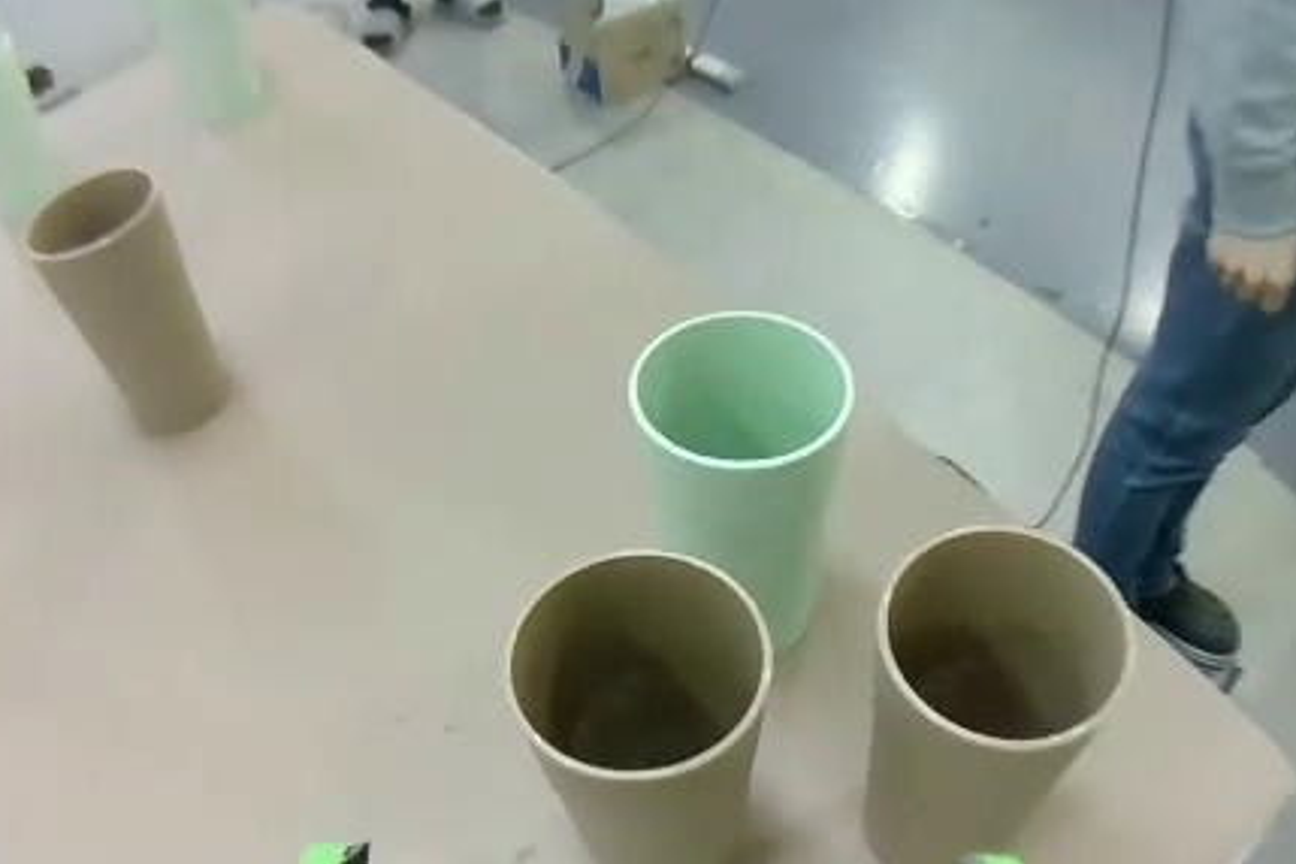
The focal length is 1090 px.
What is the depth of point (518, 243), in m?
0.76
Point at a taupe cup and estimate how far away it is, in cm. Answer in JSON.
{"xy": [638, 657], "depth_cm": 41.0}
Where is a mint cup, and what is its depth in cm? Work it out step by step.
Position in the image: (741, 397)
Edges: (647, 457), (831, 491)
Span in pixels = √((831 − 647)² + (491 − 457)²) = 187 px
Actual span ≈ 7.5 cm
Depth = focal length × actual span ÷ span in pixels = 1090 × 7.5 ÷ 187 = 43.7 cm
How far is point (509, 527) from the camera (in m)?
0.60
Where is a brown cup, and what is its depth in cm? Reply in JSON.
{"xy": [101, 246], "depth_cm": 54.2}
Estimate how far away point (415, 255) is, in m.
0.76
